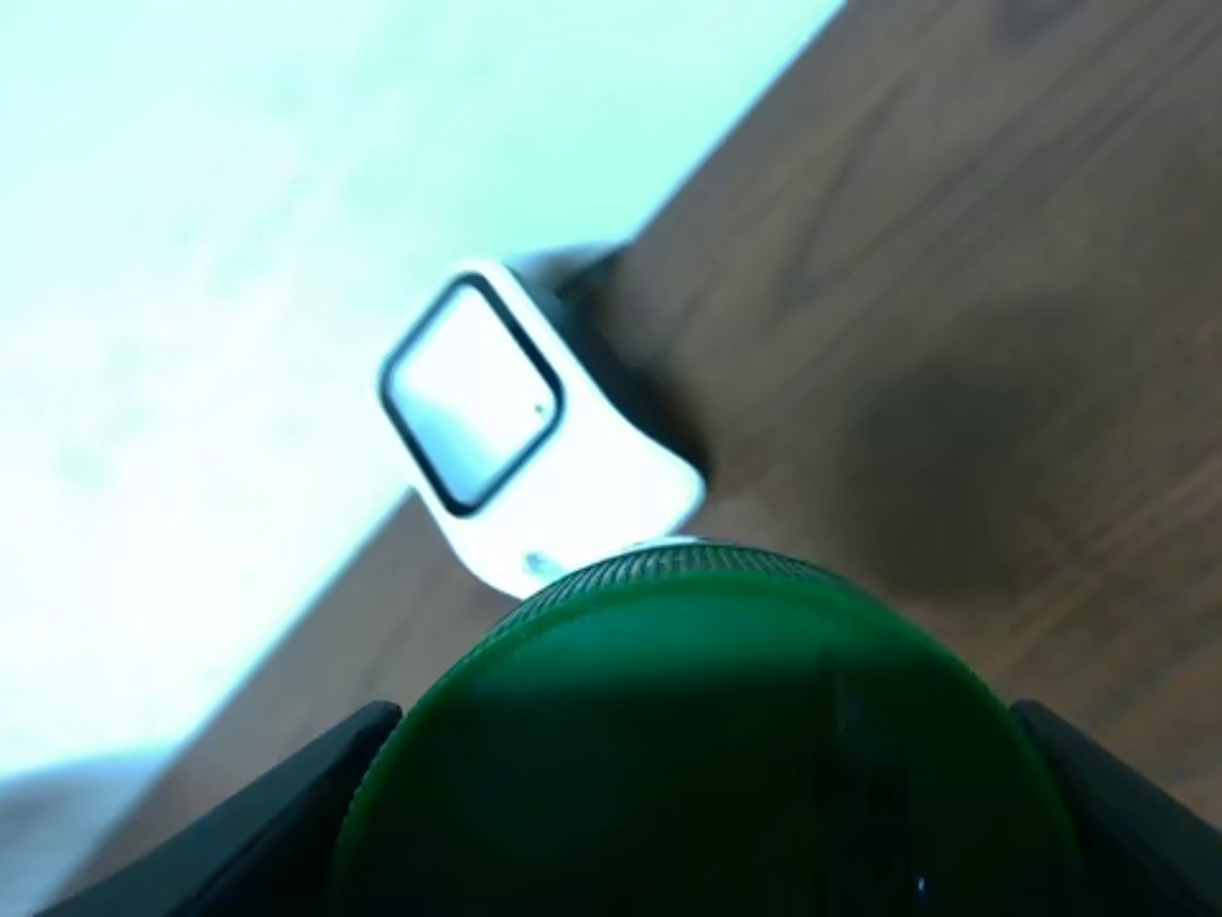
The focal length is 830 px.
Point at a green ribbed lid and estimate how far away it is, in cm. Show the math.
Location: (703, 747)
Endpoints: (398, 728), (1017, 728)
Size in the image = 1017 - 398 = 619 px
Real size: about 5.8 cm
Distance from the camera = focal length * real size / size in the image = 830 * 5.8 / 619 = 7.8 cm
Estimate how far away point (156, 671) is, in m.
0.497
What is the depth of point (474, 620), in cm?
40.2
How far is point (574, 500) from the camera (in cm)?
30.6
